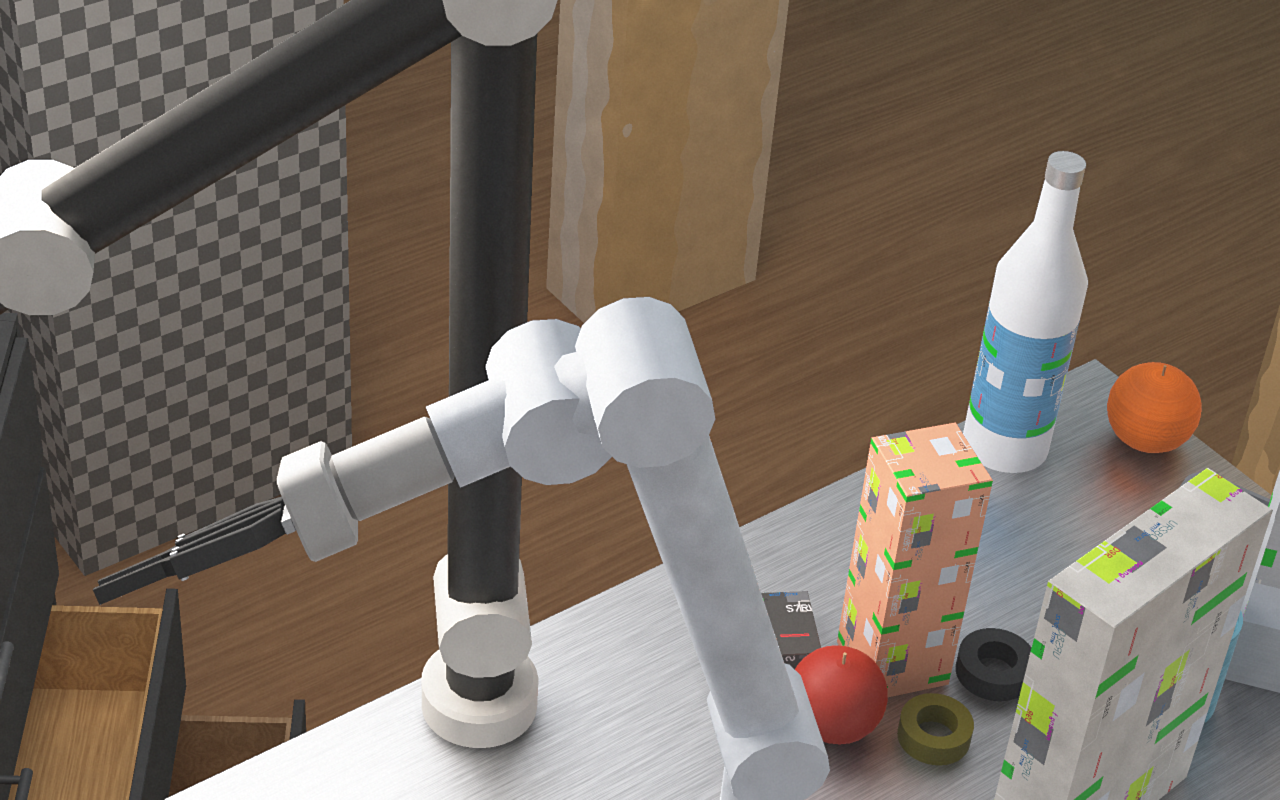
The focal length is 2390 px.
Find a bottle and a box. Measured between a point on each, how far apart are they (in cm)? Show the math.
Bottle: at (1030, 330), depth ≈ 196.9 cm
Box: at (914, 554), depth ≈ 175.8 cm
Gap across the image ≈ 20.9 cm
Depth gap = 196.9 − 175.8 = 21.1 cm
Total distance = √(gap across the image² + depth gap²) = √(20.9² + 21.1²) = 29.7 cm
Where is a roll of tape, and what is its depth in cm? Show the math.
Position in the image: (929, 743)
Edges: (899, 720), (971, 738)
Size in the image = √((971 − 899)² + (738 − 720)²) = 74 px
True size ≈ 5.6 cm
Depth = focal length × true size ÷ size in the image = 2390 × 5.6 ÷ 74 = 180.9 cm
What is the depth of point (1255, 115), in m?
4.202
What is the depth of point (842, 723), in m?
1.779
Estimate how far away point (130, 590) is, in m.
1.393
